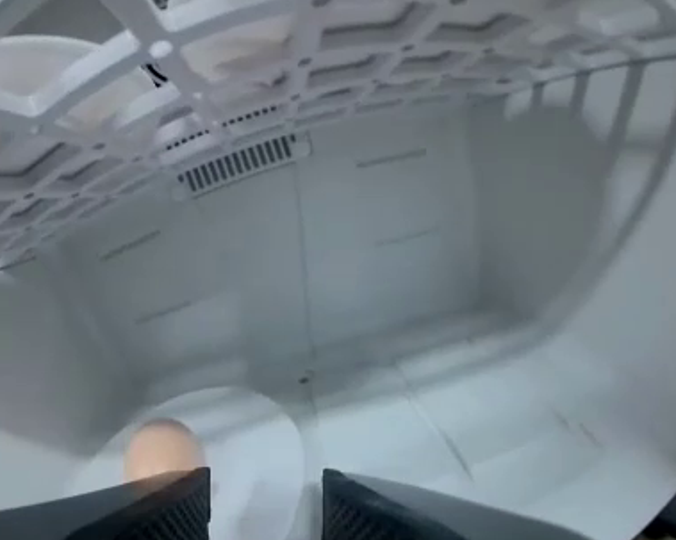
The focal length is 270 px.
<question>How far off is the fridge floor at (503,412) from whoever took this picture? Reply in plain English.</question>
<answer>The fridge floor at (503,412) sits about 12.8 cm away.</answer>
<question>Estimate the camera's range to the surface at (469,337). Reply in plain English.</question>
<answer>Estimated at 19.6 cm.</answer>
<question>Depth of the surface at (222,531) from the viewer? Reply in plain English.</question>
<answer>Around 7.7 cm.</answer>
<question>Determine the distance from the fridge floor at (503,412) to the white plate at (255,435). Reply in plain English.</question>
<answer>It comes to 14.3 cm.</answer>
<question>If I drew a straight line from the surface at (156,229) to the surface at (222,531), how long would it be? Reply in plain English.</question>
<answer>approx 20.0 cm</answer>
